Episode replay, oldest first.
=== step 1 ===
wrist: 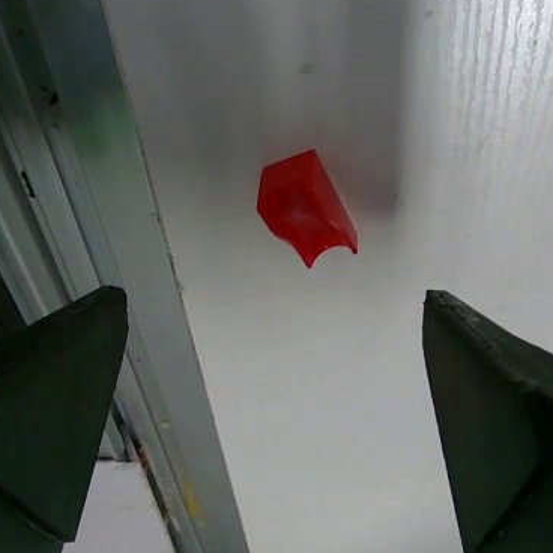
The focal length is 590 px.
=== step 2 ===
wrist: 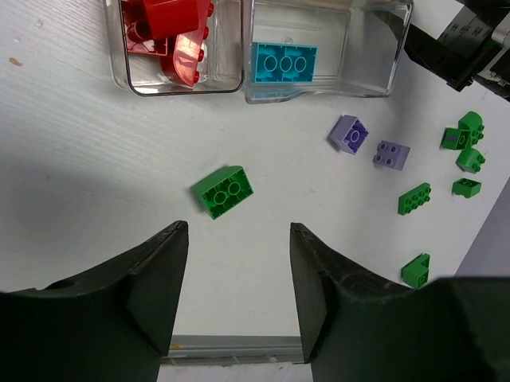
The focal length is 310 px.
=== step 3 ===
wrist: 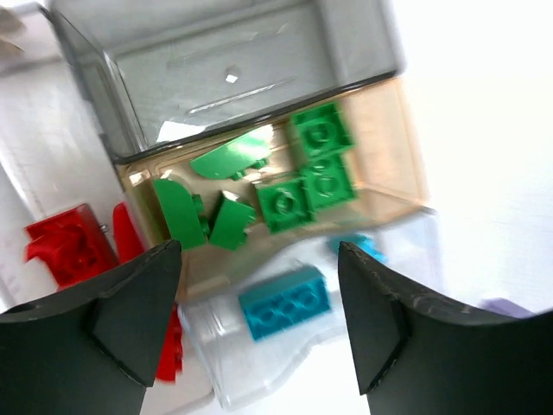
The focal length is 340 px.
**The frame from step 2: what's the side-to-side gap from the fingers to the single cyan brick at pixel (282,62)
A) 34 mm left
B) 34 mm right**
B

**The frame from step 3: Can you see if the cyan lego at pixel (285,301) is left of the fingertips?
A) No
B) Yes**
A

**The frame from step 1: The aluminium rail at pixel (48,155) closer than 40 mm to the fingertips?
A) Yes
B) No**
B

